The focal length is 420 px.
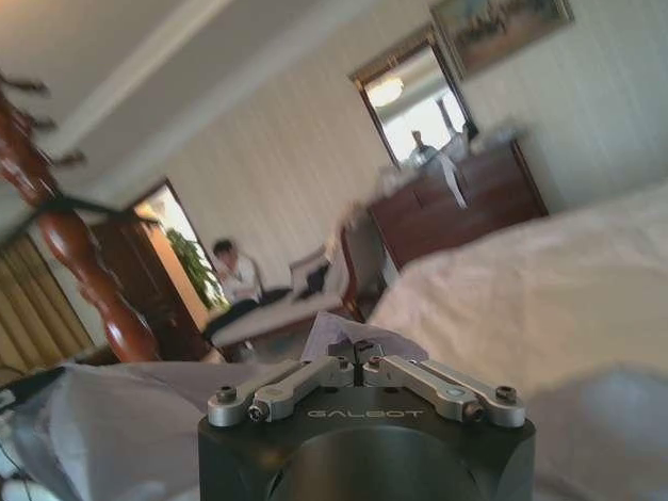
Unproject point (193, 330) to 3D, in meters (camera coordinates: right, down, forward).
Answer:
(-1.782, 1.021, 5.254)

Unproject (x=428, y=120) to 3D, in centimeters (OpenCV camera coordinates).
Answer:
(76.4, -104.4, 336.7)

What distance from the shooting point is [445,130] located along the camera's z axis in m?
3.341

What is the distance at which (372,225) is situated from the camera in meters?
3.565

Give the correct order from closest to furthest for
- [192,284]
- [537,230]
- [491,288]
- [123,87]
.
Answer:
1. [491,288]
2. [537,230]
3. [123,87]
4. [192,284]

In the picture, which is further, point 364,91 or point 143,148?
point 143,148

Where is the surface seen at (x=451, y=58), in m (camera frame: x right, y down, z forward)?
(0.899, -1.477, 3.200)

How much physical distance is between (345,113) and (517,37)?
4.670 feet

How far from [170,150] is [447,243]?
3.132m

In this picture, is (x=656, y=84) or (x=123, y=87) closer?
(x=656, y=84)

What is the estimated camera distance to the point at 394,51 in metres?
3.296

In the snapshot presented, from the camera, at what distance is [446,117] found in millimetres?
3310

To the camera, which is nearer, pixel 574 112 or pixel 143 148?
pixel 574 112

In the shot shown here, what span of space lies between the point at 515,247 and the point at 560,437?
100.1cm

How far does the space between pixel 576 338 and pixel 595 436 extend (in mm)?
319

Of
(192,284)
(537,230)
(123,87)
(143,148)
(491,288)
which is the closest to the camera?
(491,288)

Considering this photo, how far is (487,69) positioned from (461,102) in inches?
11.34

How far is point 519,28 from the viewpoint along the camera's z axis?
298.2 cm

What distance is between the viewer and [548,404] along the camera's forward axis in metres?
0.487

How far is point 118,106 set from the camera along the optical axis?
3395 millimetres

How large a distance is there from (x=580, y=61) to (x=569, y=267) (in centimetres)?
259.8

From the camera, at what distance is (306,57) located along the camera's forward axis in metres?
3.645

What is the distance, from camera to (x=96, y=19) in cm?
251.2
